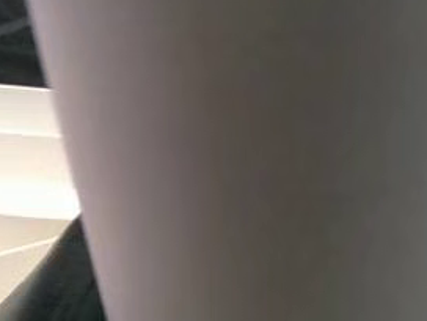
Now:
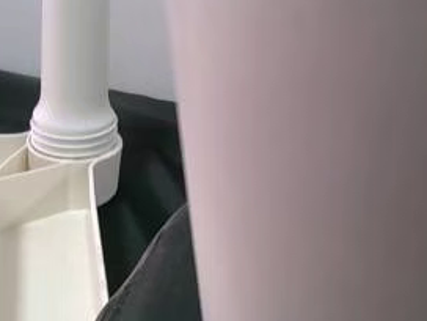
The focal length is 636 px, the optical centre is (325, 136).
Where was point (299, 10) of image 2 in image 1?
out of view
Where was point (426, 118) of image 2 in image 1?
out of view
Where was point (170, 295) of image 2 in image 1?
on the gripper
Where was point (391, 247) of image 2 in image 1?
out of view
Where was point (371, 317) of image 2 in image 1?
out of view
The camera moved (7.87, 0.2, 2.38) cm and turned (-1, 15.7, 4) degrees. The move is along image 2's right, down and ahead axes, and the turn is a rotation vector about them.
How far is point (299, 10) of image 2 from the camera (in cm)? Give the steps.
In image 1: out of view, so can't triangulate
Estimated depth ~ 4.8 cm
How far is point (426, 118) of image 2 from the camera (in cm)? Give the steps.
In image 1: out of view, so can't triangulate
Estimated depth ~ 4.8 cm
